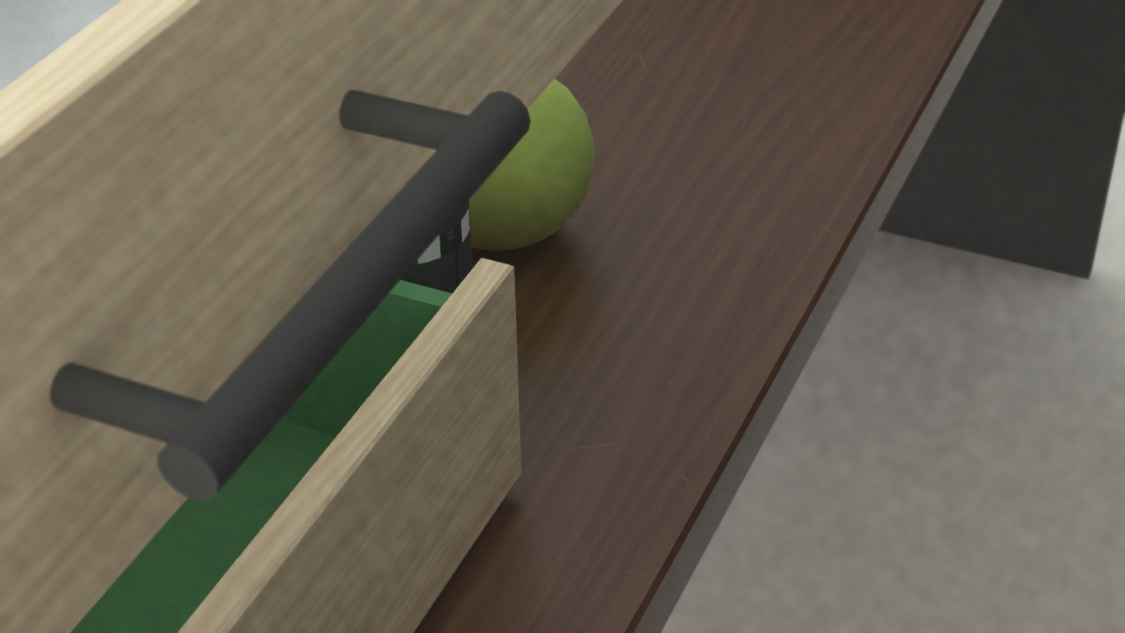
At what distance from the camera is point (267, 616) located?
479 mm

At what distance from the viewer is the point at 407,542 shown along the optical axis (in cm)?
55.7

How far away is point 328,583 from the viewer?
0.510 meters

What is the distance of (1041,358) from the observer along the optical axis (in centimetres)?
190.4

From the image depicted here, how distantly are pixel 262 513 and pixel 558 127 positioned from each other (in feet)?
0.666

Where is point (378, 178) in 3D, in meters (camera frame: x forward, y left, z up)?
(0.379, 0.039, 0.029)

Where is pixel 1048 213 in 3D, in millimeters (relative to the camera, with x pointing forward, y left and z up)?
(1988, -538, 114)

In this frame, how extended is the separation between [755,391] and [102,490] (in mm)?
407

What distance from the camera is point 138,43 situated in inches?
11.35

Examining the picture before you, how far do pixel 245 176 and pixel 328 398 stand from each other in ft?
1.060

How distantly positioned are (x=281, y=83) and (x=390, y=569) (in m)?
0.249

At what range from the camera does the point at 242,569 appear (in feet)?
1.563

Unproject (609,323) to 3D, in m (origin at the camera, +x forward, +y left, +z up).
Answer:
(0.721, -0.019, -0.003)

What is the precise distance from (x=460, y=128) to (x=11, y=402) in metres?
0.105

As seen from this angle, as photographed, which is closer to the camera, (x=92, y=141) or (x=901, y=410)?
(x=92, y=141)

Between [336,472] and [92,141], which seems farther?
[336,472]

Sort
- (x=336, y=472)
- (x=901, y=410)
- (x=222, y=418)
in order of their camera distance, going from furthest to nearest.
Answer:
(x=901, y=410) > (x=336, y=472) > (x=222, y=418)

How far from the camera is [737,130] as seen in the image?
836mm

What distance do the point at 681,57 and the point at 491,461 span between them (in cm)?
34.4

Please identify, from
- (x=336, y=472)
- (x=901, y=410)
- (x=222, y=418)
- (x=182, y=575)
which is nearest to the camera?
(x=222, y=418)

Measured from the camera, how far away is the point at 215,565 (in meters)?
0.605

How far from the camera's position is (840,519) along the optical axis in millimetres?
1716
